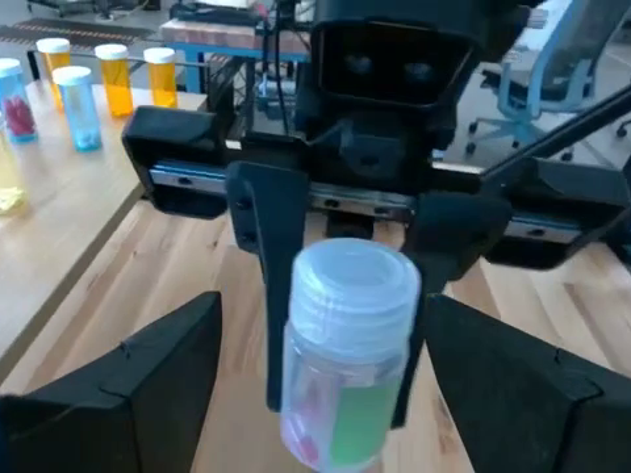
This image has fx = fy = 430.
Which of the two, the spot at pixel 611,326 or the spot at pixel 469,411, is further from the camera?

The spot at pixel 611,326 is further away.

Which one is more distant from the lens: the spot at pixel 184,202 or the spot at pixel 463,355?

The spot at pixel 184,202 is more distant.

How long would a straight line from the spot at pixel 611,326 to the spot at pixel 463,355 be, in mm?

Roughly 447 millimeters in a straight line.

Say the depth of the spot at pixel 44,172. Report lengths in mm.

Depth: 305 millimeters.

